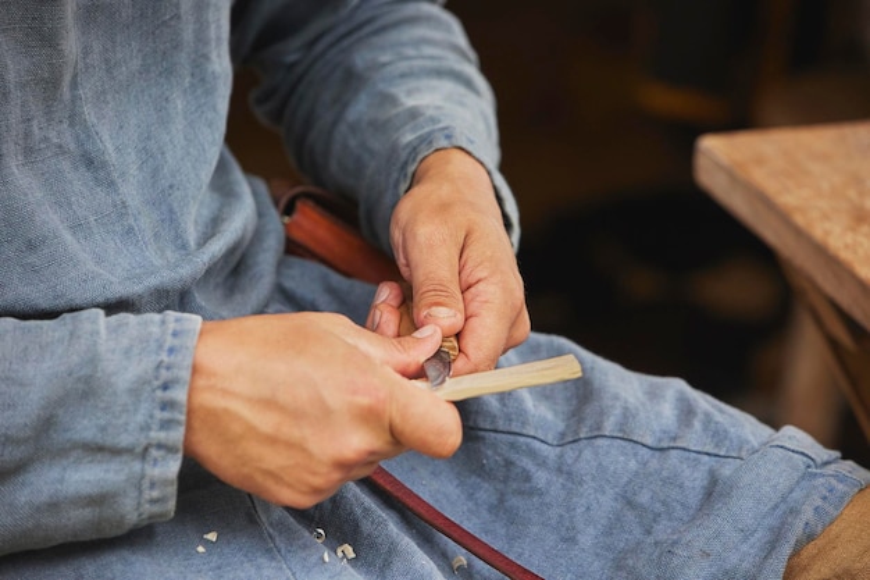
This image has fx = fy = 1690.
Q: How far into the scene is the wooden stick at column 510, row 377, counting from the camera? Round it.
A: 72 centimetres
